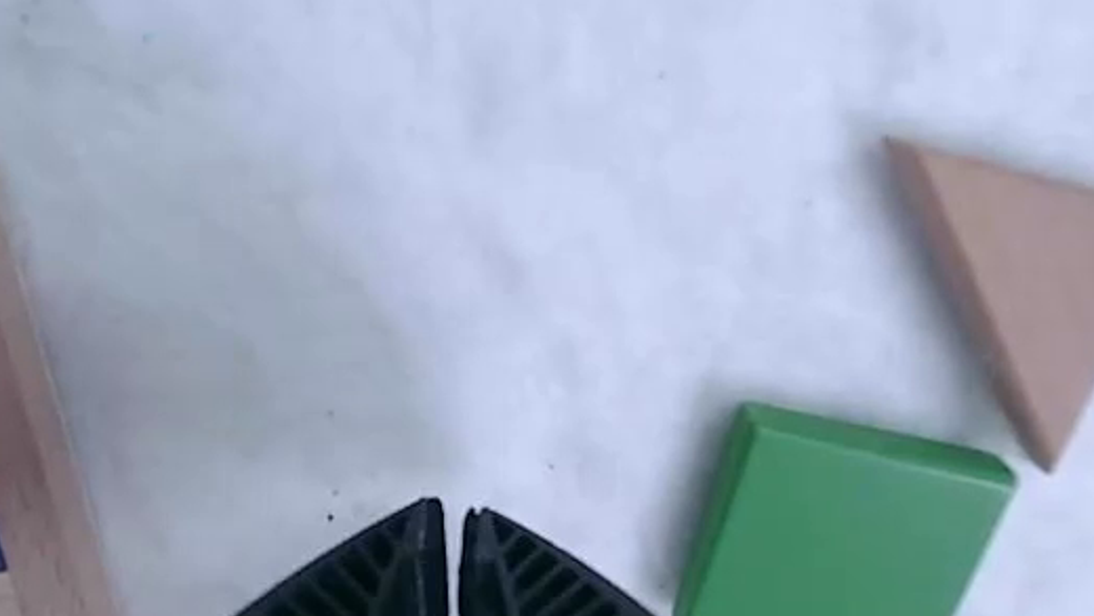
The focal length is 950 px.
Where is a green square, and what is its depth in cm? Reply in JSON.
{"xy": [844, 545], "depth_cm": 12.7}
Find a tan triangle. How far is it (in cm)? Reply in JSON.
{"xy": [1038, 280], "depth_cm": 11.5}
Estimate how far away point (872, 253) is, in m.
0.120
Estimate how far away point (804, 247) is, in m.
0.120
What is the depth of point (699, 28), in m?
0.111
